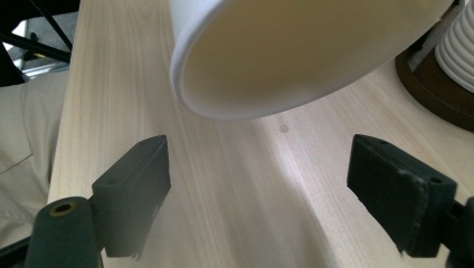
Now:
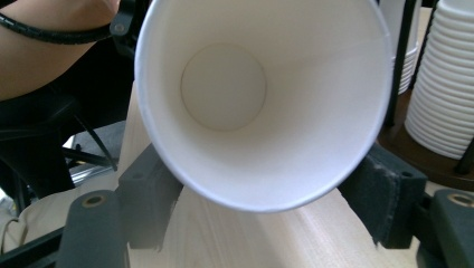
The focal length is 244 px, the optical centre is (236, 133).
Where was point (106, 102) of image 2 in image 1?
out of view
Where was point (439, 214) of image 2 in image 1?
on the gripper
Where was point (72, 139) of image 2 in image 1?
[24, 25]
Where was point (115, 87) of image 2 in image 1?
out of view
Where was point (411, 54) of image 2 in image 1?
out of view
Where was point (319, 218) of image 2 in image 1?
[315, 149]
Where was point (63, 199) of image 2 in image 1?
[6, 95]
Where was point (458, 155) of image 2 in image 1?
out of view
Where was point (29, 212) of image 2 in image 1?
out of view
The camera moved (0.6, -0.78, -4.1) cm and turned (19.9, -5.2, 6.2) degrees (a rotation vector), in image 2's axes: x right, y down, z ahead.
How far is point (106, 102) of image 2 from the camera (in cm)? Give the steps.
Match in image 1: out of view, so can't triangulate
Depth: about 137.5 cm
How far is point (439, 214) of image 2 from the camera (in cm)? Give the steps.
Match in image 1: it moves with the camera, so can't triangulate
Depth: about 5.8 cm
